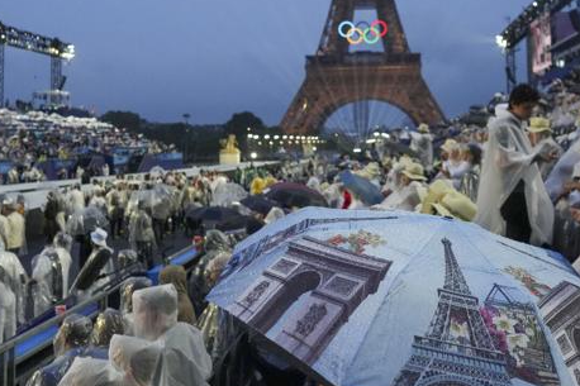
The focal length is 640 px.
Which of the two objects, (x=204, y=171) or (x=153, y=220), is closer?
(x=153, y=220)

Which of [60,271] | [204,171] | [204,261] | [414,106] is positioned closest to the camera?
[204,261]

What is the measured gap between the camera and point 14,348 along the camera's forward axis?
501 centimetres

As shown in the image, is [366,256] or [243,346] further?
[243,346]

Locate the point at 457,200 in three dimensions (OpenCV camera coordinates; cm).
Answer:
(105, 5, 395)

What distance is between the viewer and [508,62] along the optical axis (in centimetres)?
5372

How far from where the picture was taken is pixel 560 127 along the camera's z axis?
15.2 metres

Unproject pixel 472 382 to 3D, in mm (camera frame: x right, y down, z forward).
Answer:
(428, 441, 1505)

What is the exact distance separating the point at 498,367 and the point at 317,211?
107 centimetres

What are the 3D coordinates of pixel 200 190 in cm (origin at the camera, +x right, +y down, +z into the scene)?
(-296, -11, 2177)

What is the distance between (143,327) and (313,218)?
2.26 metres

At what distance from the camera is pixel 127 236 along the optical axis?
17622 mm

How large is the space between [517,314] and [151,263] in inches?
413

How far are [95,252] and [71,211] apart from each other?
9731mm

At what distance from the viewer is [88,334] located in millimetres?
4184

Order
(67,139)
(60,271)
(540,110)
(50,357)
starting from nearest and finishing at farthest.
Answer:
1. (50,357)
2. (60,271)
3. (540,110)
4. (67,139)

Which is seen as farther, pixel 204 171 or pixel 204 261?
pixel 204 171

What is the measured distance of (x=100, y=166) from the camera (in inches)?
1237

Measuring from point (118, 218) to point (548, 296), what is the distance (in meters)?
17.1

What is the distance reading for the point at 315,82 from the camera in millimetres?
54462

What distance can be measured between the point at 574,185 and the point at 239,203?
7.22m

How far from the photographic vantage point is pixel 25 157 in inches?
1262

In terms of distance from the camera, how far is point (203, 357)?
4.38 m
